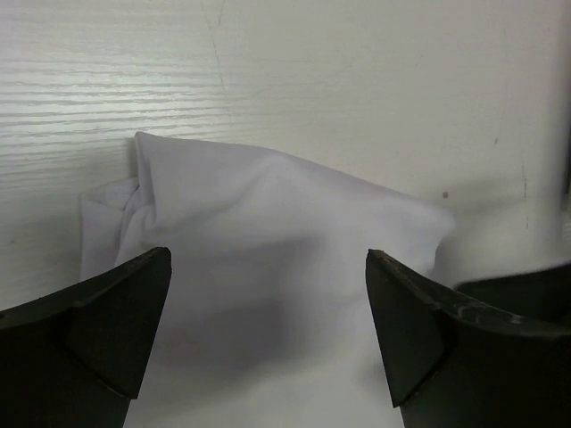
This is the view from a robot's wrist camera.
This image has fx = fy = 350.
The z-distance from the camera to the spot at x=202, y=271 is 20 cm.
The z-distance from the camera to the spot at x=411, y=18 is 23 cm.
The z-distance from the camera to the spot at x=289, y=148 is 21 cm.
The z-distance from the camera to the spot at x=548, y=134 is 33 cm.
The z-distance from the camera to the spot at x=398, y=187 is 26 cm.
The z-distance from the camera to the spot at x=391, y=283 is 12 cm.
